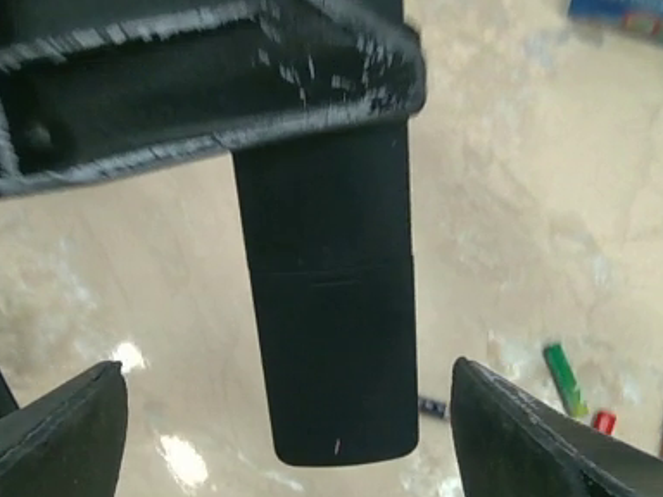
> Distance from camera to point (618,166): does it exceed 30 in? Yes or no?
No.
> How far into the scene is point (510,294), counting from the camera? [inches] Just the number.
16.4
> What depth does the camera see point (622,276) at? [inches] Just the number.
16.3
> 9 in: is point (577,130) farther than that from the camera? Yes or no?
Yes.
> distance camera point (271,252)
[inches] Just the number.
6.0
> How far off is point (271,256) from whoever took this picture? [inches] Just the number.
6.0
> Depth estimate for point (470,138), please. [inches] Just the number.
17.9
